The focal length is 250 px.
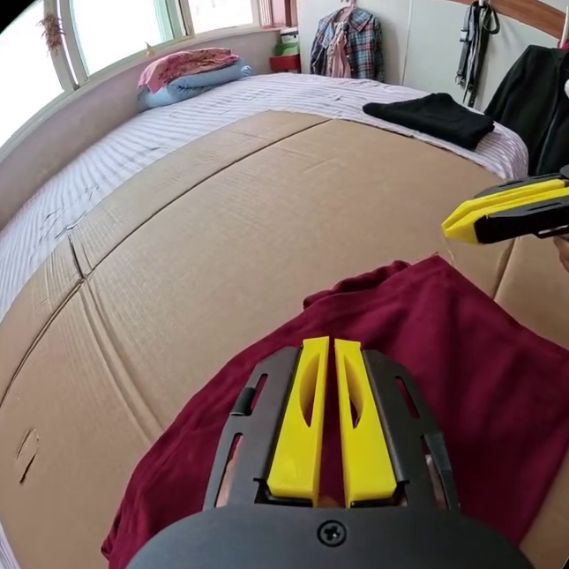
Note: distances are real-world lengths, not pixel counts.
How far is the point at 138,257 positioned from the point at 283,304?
398mm

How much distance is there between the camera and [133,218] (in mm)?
686

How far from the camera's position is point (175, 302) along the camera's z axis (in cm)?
44.2

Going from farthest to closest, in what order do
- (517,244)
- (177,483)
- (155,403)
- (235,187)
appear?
(235,187), (517,244), (155,403), (177,483)

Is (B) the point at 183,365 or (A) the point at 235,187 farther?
(A) the point at 235,187

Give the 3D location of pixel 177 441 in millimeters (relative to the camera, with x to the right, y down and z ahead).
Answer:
(-148, 191, 266)

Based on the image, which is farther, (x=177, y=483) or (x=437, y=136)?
(x=437, y=136)

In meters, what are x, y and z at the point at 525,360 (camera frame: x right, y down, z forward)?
(0.339, 0.088, 0.232)

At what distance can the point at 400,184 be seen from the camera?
22.37 inches

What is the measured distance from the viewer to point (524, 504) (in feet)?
0.413

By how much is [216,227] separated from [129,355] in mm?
318

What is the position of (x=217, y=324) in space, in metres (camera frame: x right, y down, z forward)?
(-0.109, 0.060, 0.393)

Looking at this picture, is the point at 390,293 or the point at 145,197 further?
the point at 145,197

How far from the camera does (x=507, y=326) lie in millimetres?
265

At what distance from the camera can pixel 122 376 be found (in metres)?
0.370

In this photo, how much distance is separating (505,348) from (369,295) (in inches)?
8.57

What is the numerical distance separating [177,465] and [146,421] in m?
0.104

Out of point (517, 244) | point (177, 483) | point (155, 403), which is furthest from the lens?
point (517, 244)

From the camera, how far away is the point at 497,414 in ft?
0.680

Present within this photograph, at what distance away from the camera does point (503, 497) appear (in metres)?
0.144

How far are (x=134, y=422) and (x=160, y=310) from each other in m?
0.199

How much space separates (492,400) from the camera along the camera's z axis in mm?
219

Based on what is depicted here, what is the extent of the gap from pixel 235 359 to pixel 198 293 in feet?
0.539
